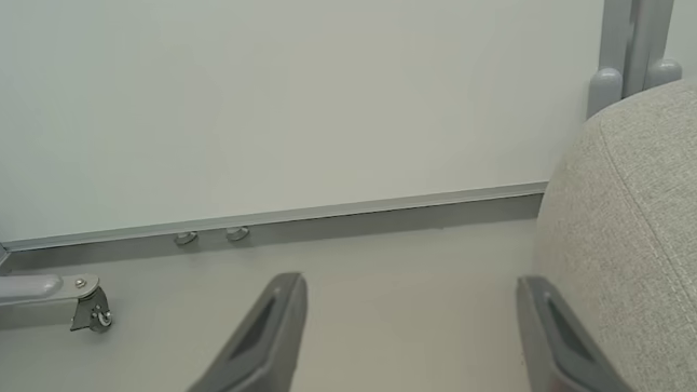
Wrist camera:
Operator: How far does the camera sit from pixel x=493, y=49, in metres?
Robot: I'd estimate 0.634 metres.
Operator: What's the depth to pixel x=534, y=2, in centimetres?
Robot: The camera is 60.0 centimetres from pixel x=534, y=2.
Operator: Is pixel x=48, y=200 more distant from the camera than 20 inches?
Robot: yep
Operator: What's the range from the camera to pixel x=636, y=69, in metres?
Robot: Pixel x=636, y=69 sits about 0.631 metres away.
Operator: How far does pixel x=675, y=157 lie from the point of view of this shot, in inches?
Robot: Pixel x=675, y=157 sits about 12.2 inches away.
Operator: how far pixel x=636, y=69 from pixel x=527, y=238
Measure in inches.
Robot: Estimated: 10.2 inches.
